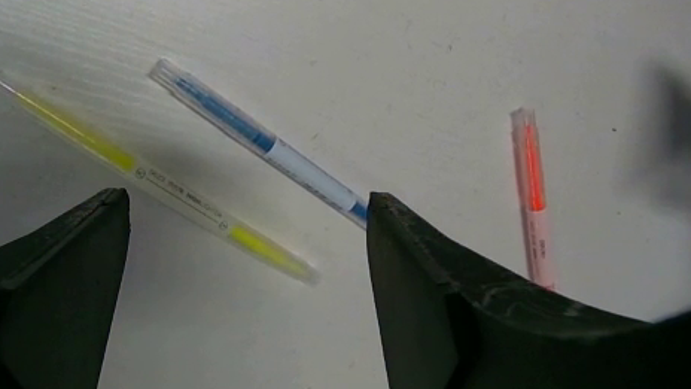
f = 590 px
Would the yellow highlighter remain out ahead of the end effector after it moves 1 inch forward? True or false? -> True.
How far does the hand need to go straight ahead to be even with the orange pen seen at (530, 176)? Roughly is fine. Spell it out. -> Three inches.
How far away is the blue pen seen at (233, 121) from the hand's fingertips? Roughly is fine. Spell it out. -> Three inches.
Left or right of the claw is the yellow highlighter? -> Left.
